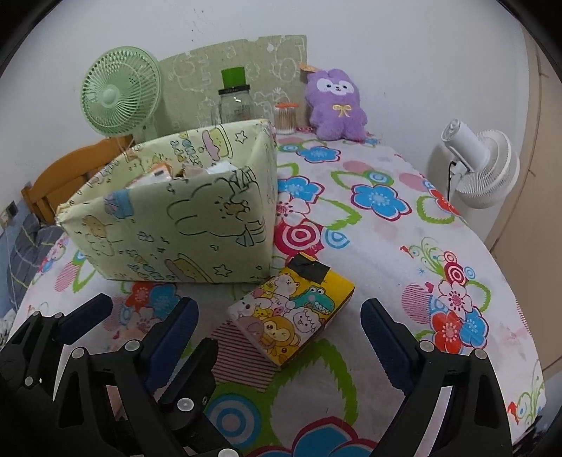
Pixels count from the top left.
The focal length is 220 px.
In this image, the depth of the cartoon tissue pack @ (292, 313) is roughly 12.7 cm.
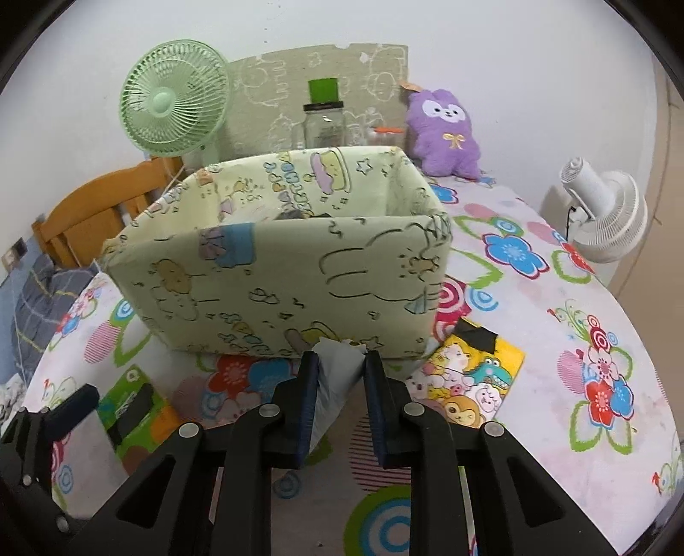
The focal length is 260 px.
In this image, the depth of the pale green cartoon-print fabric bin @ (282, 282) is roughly 11.6 cm.
